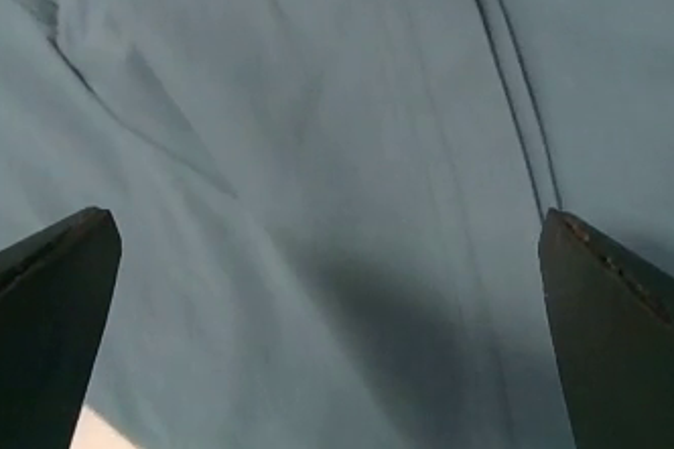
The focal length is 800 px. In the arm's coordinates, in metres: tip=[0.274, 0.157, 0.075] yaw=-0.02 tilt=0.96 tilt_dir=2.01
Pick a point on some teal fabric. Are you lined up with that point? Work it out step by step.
Teal fabric: pixel (382, 47)
Where the gripper would land, going straight down: (470, 193)
Offset right in the image ≈ -0.026 m
Offset up in the image ≈ 0.037 m
Image right, in the arm's axes = (cos(yaw), sin(yaw)) = (cos(-0.02), sin(-0.02)) = (1.000, -0.020)
Image up, in the arm's axes = (-sin(yaw), cos(yaw)) = (0.020, 1.000)
Move = offset right · image right + offset up · image up = -0.026 · (1.000, -0.020) + 0.037 · (0.020, 1.000) = (-0.025, 0.038) m
New position = tip + move = (0.274, 0.157) + (-0.025, 0.038) = (0.249, 0.195) m
Length of the move = √((-0.025)² + 0.038²) = 0.045 m
Lined up (within 0.02 m)? 0.045 ≥ 0.02, so no
